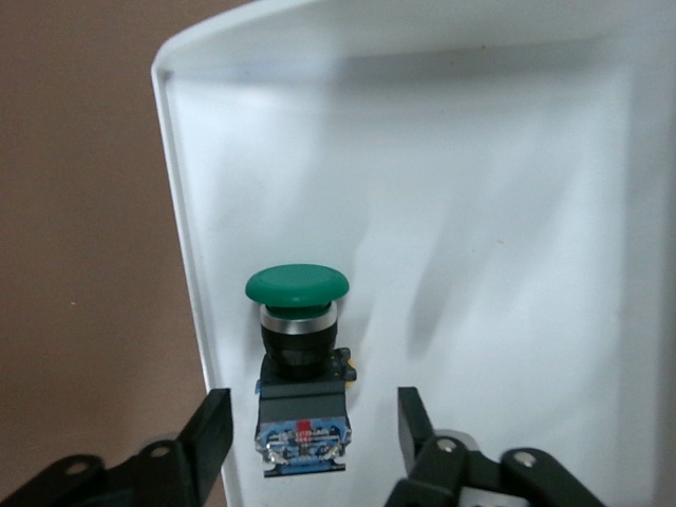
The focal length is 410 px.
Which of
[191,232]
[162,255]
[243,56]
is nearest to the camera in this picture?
[243,56]

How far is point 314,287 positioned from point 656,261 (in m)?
0.190

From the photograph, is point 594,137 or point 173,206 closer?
point 594,137

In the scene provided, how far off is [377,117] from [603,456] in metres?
0.247

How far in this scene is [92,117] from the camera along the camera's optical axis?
23.0 cm

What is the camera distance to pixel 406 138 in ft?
0.704

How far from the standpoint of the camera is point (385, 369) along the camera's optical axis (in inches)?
9.44

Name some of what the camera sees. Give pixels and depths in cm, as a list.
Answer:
- button [298,355]: 18.5 cm

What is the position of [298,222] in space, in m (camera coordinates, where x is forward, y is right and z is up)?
(0.222, -0.023, 0.018)

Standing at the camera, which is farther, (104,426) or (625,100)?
(104,426)

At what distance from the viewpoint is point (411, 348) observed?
0.238 m

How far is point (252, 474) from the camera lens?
10.14 inches

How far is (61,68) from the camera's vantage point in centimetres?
22.3

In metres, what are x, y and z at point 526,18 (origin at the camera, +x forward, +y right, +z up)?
(0.194, 0.089, 0.114)

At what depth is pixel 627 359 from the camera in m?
0.237

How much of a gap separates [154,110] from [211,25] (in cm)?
6.3

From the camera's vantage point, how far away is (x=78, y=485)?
0.319 feet

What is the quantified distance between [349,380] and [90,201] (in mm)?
181
